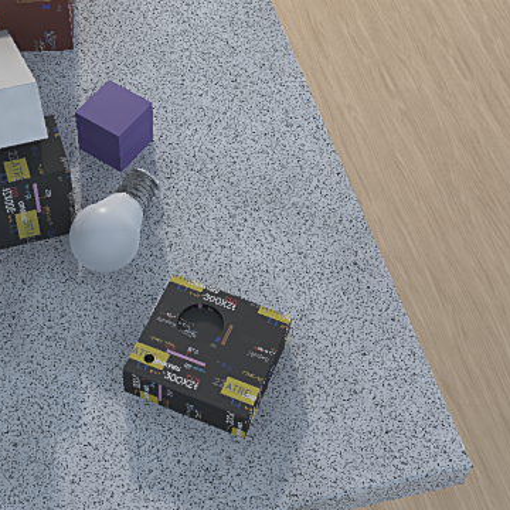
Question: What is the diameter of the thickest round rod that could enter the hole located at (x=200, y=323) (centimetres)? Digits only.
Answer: 3

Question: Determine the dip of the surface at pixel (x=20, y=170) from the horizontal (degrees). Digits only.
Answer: 1

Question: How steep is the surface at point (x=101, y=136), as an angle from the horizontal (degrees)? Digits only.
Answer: 89

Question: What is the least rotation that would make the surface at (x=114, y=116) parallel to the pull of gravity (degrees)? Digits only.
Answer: 90

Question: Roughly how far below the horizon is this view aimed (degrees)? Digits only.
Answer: 55

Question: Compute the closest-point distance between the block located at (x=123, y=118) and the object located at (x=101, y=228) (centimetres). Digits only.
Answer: 2

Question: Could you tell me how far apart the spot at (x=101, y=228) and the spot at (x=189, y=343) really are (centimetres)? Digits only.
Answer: 10

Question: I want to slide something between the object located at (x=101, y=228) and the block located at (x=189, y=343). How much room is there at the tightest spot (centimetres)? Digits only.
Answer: 3

